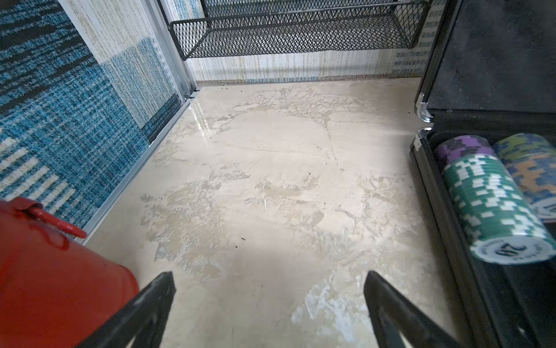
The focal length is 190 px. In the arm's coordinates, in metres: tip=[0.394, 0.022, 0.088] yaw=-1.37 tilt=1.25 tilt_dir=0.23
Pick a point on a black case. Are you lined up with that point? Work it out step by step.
Black case: at (487, 92)
Going straight down, the gripper lands at: (279, 314)
Offset right in the image: about 0.219 m
Offset up in the image: about 0.152 m
Image right, in the arm's axes = (cos(yaw), sin(yaw)) = (cos(-1.37), sin(-1.37)) = (0.199, -0.980)
Image up, in the arm's axes = (-sin(yaw), cos(yaw)) = (0.980, 0.199)
Move = offset right * image right + offset up * image up = 0.219 * (0.199, -0.980) + 0.152 * (0.980, 0.199) = (0.193, -0.184) m
Target = tip + move = (0.394, 0.022) + (0.193, -0.184) = (0.587, -0.162) m
Length of the move = sqrt(0.193^2 + (-0.184)^2) = 0.267 m
Lined up (within 0.02 m)? 0.267 >= 0.02, so no
